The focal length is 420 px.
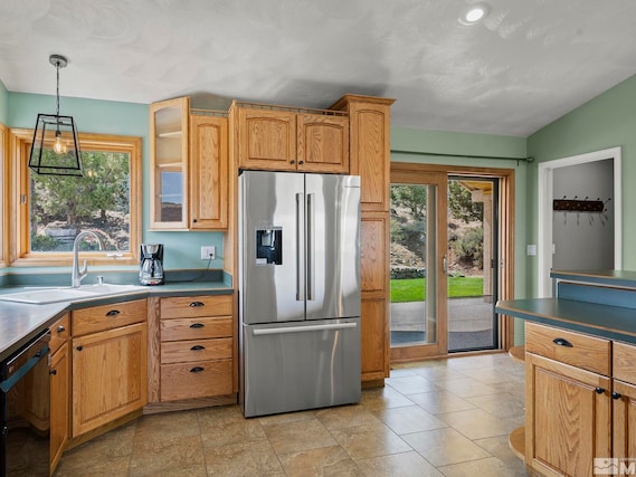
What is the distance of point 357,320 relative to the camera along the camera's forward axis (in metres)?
3.26

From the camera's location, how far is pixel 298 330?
3.08 metres

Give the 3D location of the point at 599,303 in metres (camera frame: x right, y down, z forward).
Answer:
(1.52, 0.35, 2.35)

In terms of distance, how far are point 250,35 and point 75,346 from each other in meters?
2.24

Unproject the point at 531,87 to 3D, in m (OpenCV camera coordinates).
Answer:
(1.88, -1.33, 3.82)

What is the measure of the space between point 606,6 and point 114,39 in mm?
3224

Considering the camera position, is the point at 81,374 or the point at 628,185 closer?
the point at 81,374

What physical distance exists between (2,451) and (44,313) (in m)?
0.76

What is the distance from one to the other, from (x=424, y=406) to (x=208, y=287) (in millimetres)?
1869

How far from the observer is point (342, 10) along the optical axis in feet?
8.58

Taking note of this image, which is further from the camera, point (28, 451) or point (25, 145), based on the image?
point (25, 145)

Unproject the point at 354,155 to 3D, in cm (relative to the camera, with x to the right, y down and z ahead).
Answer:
(30, -67, 344)

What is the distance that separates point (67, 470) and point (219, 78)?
2.74m

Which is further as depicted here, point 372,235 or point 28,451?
point 372,235

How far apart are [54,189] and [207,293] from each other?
1555mm

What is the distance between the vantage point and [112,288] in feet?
10.2

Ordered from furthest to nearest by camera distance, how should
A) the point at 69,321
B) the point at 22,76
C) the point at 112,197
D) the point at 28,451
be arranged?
the point at 112,197
the point at 22,76
the point at 69,321
the point at 28,451

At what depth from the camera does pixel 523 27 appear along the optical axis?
9.82 ft

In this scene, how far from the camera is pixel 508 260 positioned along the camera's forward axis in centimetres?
469

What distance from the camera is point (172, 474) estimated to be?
7.47ft

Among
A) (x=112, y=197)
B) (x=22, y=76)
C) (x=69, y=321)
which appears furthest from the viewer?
(x=112, y=197)

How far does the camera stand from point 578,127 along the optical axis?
4.18 m

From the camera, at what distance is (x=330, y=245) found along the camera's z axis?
3186mm
